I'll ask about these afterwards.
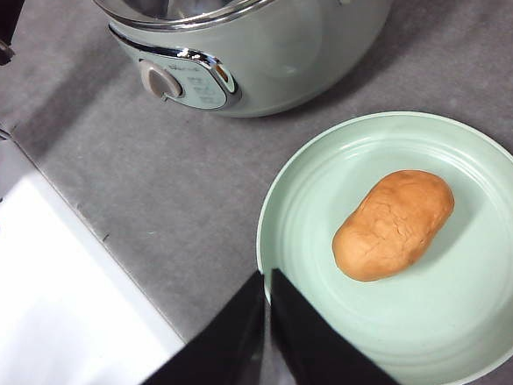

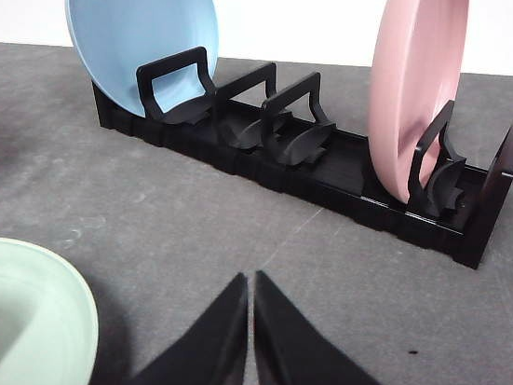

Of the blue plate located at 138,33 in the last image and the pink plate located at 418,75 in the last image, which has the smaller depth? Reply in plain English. The pink plate is closest.
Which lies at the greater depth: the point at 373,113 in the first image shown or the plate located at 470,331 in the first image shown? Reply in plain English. The point at 373,113 in the first image shown is deeper.
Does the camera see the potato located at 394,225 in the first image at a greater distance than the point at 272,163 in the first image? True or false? false
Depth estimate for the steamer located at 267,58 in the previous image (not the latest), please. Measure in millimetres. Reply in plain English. The camera is 286 millimeters from the steamer located at 267,58 in the previous image (not the latest).
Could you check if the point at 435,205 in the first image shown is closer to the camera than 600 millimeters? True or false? true
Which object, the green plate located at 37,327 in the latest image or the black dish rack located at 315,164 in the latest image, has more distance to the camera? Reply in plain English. The black dish rack is further away.
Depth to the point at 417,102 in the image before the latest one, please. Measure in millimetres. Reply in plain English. It's roughly 335 millimeters from the lens.
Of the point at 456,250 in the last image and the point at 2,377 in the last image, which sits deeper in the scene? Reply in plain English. the point at 456,250 in the last image
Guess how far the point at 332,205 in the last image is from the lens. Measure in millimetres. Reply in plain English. 355 millimeters, roughly.
